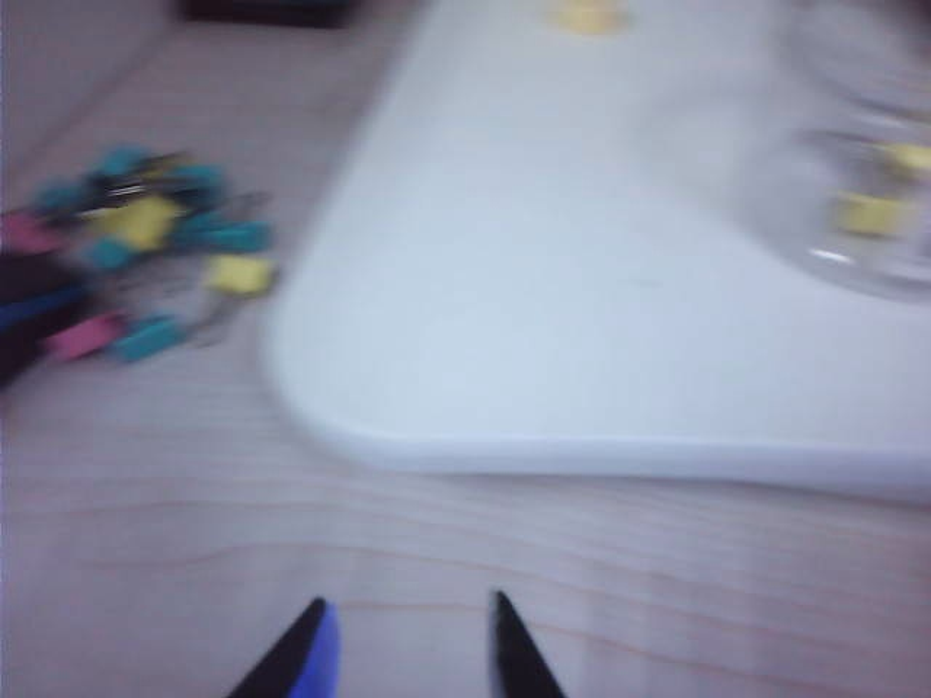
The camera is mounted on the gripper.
In the gripper's forward direction, the gap from the tips to the yellow clip @ 237,275 measures 21 centimeters.
To reach the yellow clip @ 237,275, the hand has to go left.
